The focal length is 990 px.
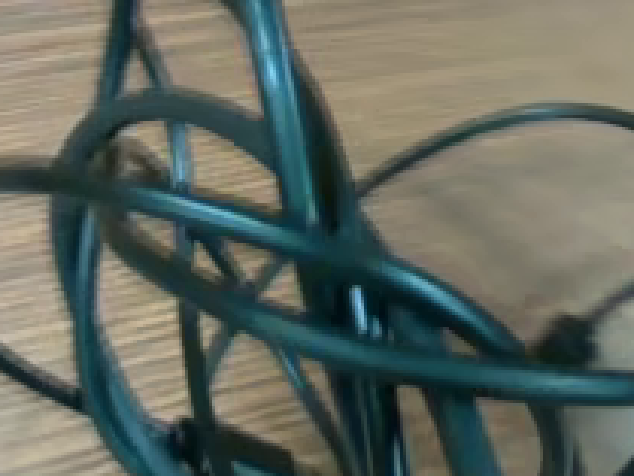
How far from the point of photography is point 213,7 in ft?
0.88

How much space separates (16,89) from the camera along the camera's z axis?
9.97 inches

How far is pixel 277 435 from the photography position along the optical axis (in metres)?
0.23

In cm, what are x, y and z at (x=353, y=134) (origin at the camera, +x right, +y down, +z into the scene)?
(1.1, -2.6, 26.2)

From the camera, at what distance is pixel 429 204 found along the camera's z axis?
0.848 ft

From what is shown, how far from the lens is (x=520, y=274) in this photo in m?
0.26

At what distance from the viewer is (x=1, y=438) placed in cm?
22.5

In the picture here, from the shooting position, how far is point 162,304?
0.787ft

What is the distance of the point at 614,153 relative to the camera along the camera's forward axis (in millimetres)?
272

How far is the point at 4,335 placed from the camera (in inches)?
9.17

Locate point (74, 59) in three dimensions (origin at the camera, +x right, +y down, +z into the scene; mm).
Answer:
(-55, -42, 258)
